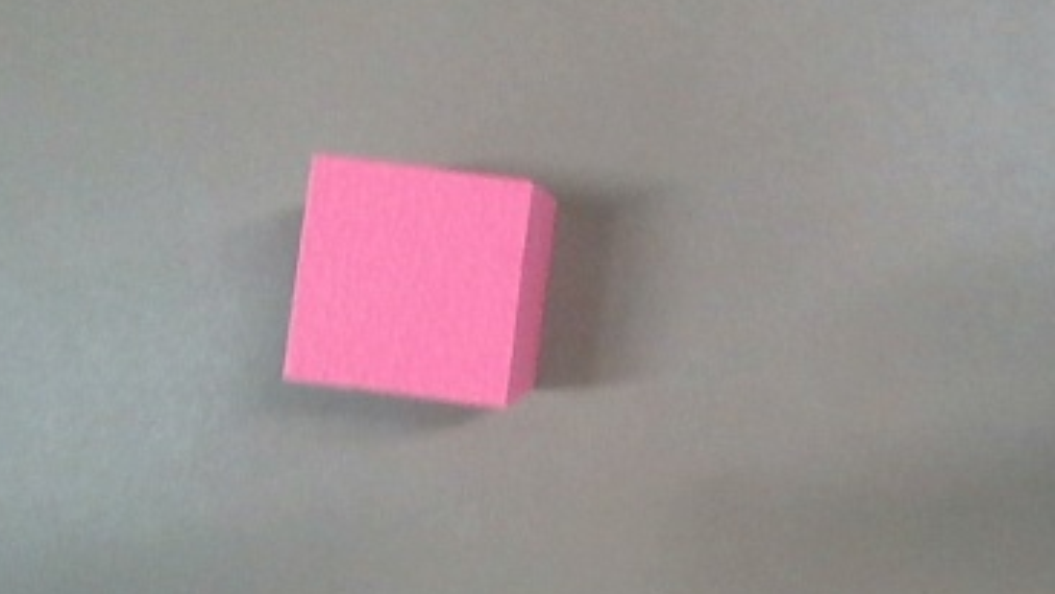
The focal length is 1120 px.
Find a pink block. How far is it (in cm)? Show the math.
Location: (425, 263)
Edge pixels: (406, 396), (436, 168)
Apparent span = √((436 − 406)² + (396 − 168)²) = 230 px
Physical span ≈ 6.1 cm
Distance from the camera = focal length × physical span / apparent span = 1120 × 6.1 / 230 = 29.7 cm
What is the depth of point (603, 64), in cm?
35.5
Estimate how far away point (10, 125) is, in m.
0.36
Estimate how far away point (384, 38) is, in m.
0.36
